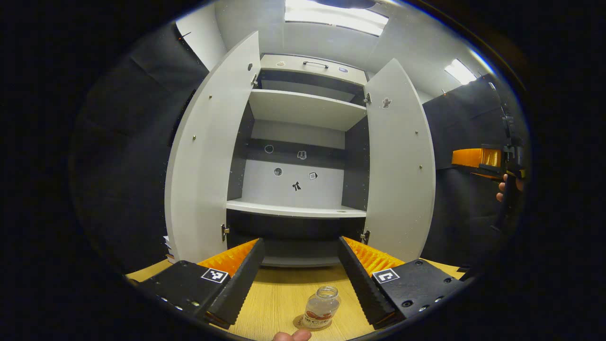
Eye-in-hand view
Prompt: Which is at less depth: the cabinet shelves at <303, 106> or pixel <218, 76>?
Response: pixel <218, 76>

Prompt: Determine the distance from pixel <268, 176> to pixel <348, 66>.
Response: roughly 0.697m

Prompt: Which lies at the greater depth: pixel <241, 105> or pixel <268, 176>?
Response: pixel <268, 176>

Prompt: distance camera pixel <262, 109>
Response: roughly 0.557m

